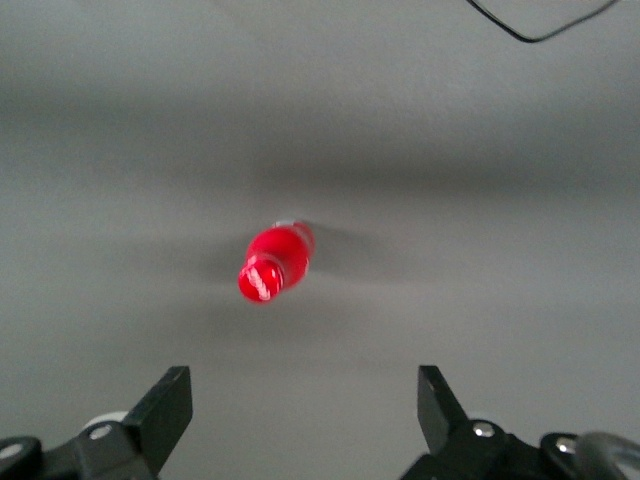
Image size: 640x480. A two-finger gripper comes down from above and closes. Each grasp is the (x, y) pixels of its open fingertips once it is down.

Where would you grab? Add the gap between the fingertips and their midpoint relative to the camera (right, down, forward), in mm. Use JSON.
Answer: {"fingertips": [[256, 229], [292, 303]], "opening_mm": 61, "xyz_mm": [-37, 19, 284]}

